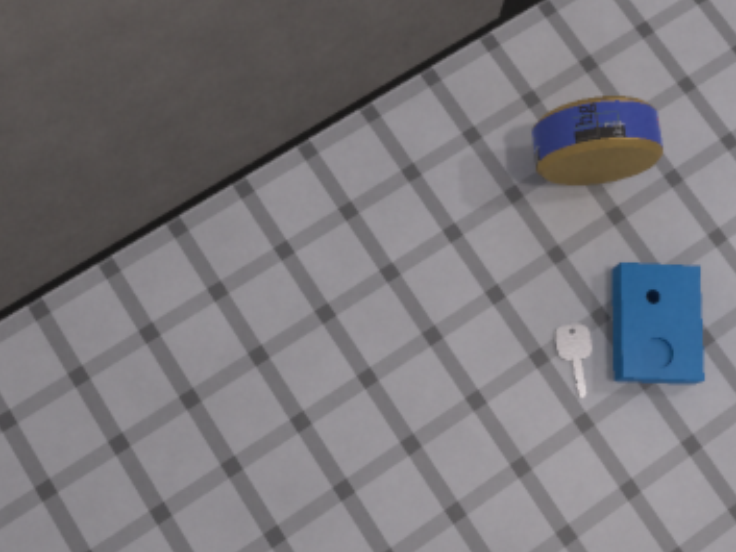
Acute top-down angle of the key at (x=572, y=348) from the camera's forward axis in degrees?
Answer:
10
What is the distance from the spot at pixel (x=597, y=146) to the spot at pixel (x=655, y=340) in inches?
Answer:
5.5
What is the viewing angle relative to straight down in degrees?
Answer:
13
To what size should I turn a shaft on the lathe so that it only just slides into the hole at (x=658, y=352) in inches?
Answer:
0.8
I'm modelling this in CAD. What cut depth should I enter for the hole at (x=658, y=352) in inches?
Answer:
0.2
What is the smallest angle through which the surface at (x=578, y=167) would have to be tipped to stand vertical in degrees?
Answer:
0
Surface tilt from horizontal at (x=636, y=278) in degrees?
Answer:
0
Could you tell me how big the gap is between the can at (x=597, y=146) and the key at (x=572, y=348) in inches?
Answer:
3.9
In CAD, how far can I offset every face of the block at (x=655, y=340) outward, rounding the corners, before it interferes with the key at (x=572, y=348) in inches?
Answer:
0.6
